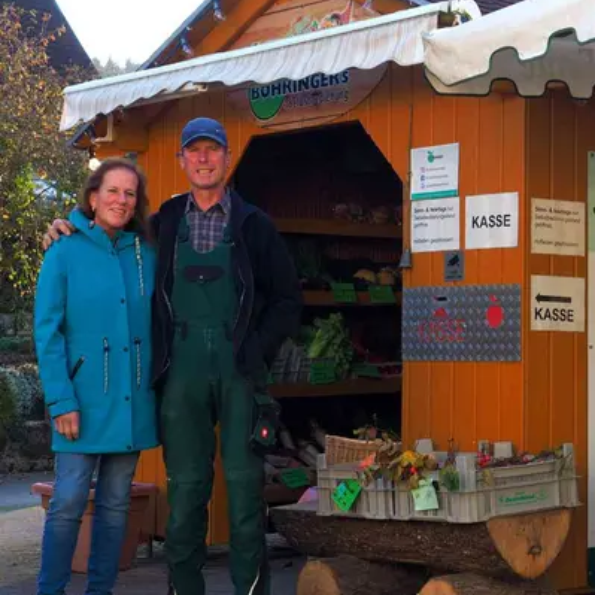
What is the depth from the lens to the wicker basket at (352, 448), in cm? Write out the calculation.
Edge pixels: (324, 442), (380, 447)
True size across the line of sight ≈ 28.4 cm
Apparent size = √((380 − 324)² + (447 − 442)²) = 56 px
Focal length ≈ 1340 px
Distance from the camera = focal length × true size / apparent size = 1340 × 28.4 / 56 = 679.6 cm
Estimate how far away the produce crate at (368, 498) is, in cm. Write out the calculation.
Edge pixels: (316, 488), (394, 495)
True size across the line of sight ≈ 37.1 cm
Apparent size = √((394 − 316)² + (495 − 488)²) = 78 px
Distance from the camera = focal length × true size / apparent size = 1340 × 37.1 / 78 = 637.4 cm
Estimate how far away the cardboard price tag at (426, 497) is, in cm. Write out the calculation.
Edge pixels: (425, 478), (425, 511)
True size across the line of sight ≈ 14.8 cm
Apparent size = 511 − 478 = 33 px
Distance from the camera = focal length × true size / apparent size = 1340 × 14.8 / 33 = 601.0 cm
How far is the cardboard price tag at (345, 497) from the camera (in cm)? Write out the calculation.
Edge pixels: (346, 478), (346, 512)
True size across the line of sight ≈ 15.9 cm
Apparent size = 512 − 478 = 34 px
Distance from the camera = focal length × true size / apparent size = 1340 × 15.9 / 34 = 626.6 cm
